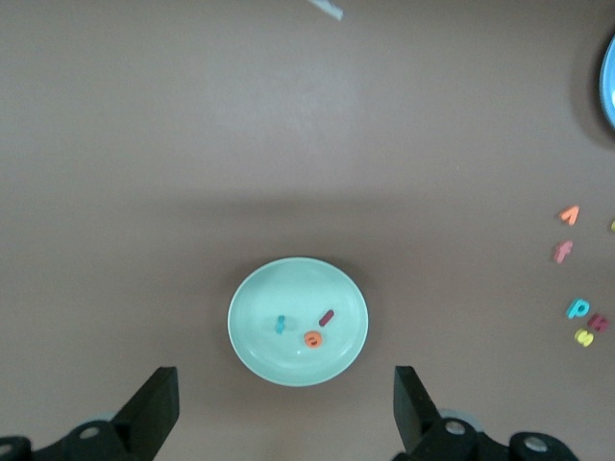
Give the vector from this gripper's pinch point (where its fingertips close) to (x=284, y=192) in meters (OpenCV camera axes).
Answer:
(-0.024, -0.119, 0.340)

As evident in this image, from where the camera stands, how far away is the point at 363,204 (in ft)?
1.681

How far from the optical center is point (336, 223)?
1.697 ft

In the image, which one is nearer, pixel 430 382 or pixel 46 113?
pixel 46 113

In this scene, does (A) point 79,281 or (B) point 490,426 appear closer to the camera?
(A) point 79,281

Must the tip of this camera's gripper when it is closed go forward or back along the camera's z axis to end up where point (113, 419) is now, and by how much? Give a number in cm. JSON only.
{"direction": "back", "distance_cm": 5.1}

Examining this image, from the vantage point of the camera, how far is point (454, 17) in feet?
1.518

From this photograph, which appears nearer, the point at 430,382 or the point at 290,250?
the point at 290,250

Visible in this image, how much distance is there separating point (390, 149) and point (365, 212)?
3.59 inches

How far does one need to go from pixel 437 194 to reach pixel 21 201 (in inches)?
22.05

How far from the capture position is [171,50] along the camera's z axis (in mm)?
456

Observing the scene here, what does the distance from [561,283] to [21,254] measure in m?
0.777

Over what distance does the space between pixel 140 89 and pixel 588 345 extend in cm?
75.2

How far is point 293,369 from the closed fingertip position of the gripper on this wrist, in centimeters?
41.0

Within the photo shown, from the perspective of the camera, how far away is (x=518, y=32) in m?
0.470

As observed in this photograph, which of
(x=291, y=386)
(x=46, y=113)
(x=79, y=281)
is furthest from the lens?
(x=291, y=386)

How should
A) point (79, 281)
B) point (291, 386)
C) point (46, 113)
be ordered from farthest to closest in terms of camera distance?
1. point (291, 386)
2. point (79, 281)
3. point (46, 113)

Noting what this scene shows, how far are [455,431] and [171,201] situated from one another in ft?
1.537

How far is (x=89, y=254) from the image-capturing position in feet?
1.677

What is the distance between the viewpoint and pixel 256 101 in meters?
0.475

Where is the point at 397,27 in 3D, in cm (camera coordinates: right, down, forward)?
(10.9, -26.0, 46.2)

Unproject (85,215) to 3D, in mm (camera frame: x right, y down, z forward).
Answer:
(-304, -26, 498)

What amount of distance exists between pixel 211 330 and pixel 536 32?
595 mm

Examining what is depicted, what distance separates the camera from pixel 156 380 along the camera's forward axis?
136mm

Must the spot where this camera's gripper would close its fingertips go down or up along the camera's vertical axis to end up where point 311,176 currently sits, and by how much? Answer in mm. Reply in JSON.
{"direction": "up", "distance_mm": 141}

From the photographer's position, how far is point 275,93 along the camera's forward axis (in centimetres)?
47.4

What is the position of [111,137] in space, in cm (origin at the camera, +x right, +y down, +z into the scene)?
(-25.6, -12.5, 47.7)
